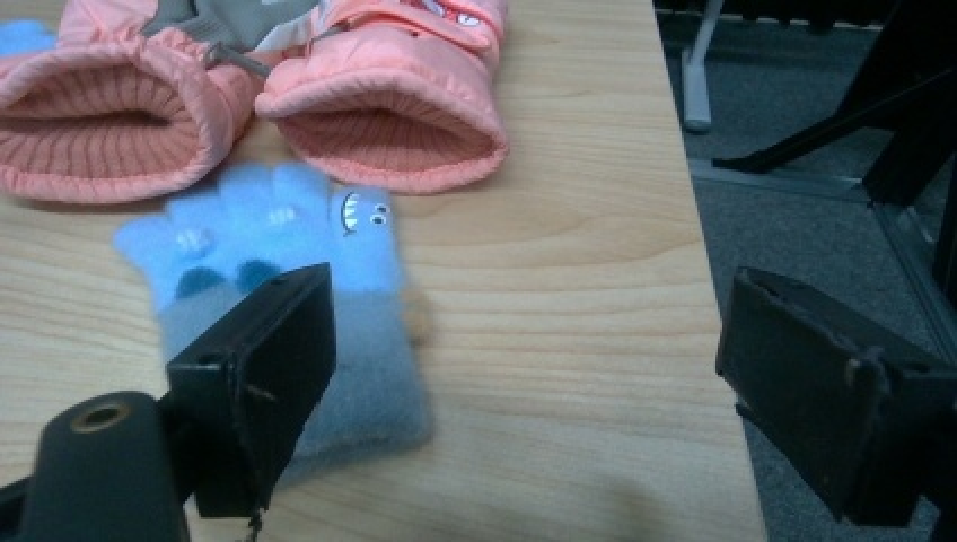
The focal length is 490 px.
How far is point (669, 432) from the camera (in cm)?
12.6
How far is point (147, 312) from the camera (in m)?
0.15
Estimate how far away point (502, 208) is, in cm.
18.5
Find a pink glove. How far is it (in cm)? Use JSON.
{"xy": [380, 107], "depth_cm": 17.3}
